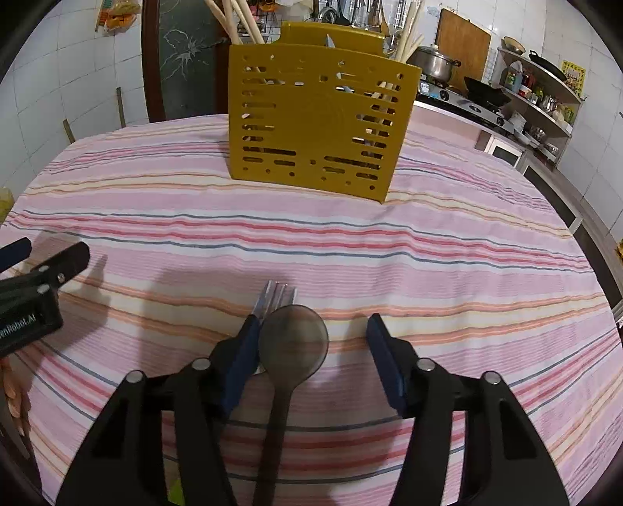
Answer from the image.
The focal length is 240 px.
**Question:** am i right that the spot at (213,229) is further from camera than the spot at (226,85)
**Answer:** no

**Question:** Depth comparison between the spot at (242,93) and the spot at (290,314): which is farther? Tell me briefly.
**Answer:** Farther: the spot at (242,93)

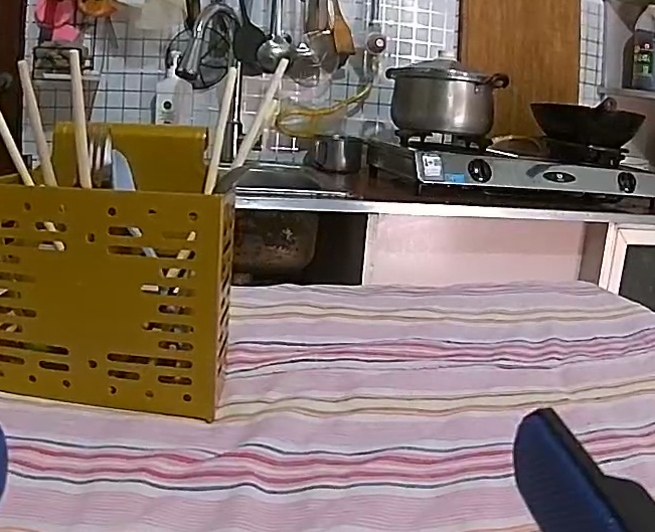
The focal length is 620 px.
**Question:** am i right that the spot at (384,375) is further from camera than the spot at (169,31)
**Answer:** no

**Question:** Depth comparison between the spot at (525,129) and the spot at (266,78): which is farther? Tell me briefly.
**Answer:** Farther: the spot at (525,129)

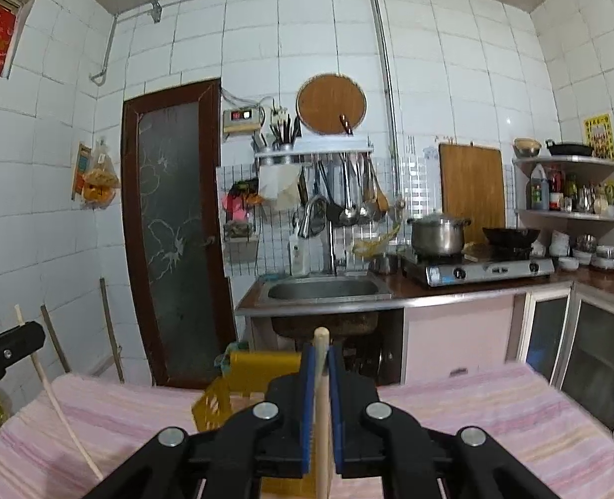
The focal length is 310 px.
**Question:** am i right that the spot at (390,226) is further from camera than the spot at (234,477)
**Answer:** yes

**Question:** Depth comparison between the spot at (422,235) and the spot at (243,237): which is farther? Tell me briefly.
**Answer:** Farther: the spot at (243,237)

